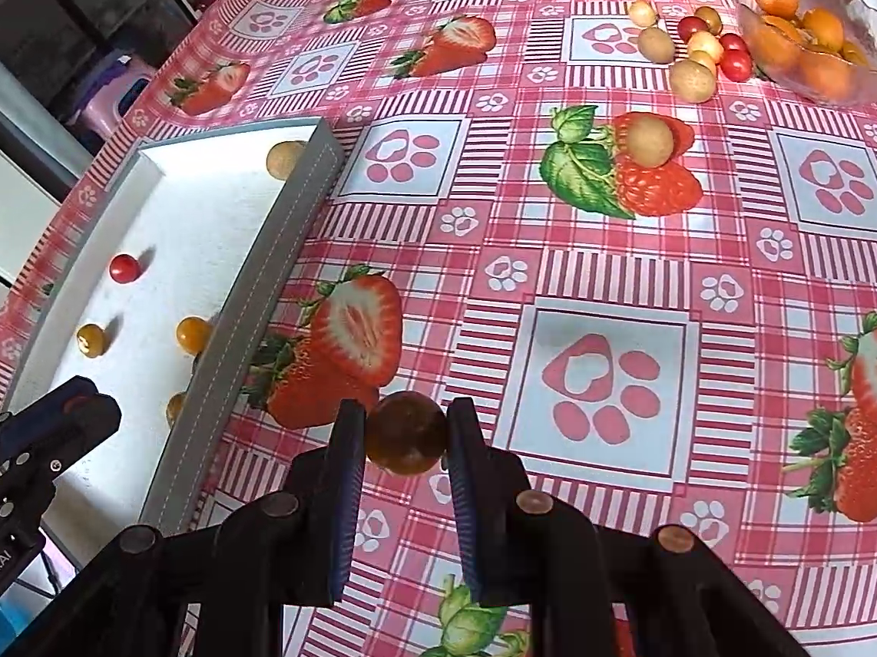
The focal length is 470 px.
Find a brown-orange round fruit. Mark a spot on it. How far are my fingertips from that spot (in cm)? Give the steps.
Where the fingertips would meet: pixel (406, 426), depth ≈ 12.9 cm
Brown-orange round fruit: pixel (405, 434), depth ≈ 11.1 cm
Ahead = object depth - fingertip depth = 11.1 - 12.9 = -1.8 cm
Right of the fingertips ≈ 0.0 cm
Down from the fingertips ≈ -0.3 cm
Total distance = √(ahead² + right² + down²) = √((-1.8)² + 0.0² + (-0.3)²) = 1.8 cm
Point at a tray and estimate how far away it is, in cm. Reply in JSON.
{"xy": [292, 202], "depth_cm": 24.9}
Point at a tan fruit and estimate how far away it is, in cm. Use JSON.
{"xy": [647, 140], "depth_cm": 19.2}
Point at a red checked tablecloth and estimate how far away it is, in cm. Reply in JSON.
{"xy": [607, 263], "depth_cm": 19.3}
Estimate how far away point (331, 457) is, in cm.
8.8
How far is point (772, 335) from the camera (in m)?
0.15
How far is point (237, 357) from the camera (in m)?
0.23
